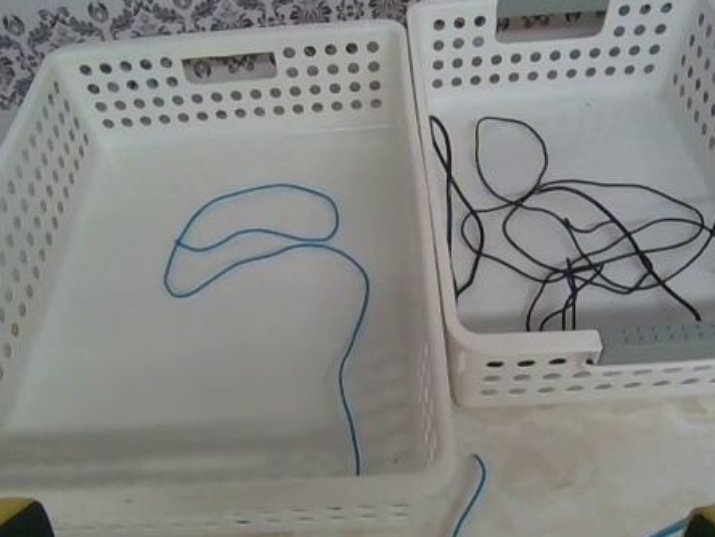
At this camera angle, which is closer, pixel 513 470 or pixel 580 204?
pixel 513 470

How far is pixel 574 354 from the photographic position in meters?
0.273

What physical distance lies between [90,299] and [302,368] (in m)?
0.153

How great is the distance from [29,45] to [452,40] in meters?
0.308

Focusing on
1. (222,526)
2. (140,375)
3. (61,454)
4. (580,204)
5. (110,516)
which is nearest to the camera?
(110,516)

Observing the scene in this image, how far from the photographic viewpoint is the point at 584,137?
0.472 m

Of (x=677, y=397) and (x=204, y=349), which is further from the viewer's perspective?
(x=204, y=349)

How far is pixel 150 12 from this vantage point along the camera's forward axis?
0.463 m

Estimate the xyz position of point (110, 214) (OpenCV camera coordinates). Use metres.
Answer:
(-0.179, -0.039, 0.458)

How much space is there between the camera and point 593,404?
13.33 inches

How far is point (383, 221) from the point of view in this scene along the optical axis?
1.422 feet

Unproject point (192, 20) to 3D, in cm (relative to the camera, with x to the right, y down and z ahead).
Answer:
(-12.1, -18.2, 47.2)

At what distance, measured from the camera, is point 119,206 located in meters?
0.463

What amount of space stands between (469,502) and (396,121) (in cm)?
27.7

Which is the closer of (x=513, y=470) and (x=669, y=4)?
(x=513, y=470)

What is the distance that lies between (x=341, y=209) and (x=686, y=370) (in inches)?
9.42

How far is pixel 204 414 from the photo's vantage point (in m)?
0.350

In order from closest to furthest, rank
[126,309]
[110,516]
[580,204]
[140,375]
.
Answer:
1. [110,516]
2. [140,375]
3. [126,309]
4. [580,204]

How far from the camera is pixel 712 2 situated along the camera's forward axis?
0.430 meters

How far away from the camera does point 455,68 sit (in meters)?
0.487

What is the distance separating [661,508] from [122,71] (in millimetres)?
442

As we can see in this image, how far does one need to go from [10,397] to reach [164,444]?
99mm

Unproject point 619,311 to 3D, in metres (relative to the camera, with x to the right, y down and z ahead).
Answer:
(0.156, 0.025, 0.373)
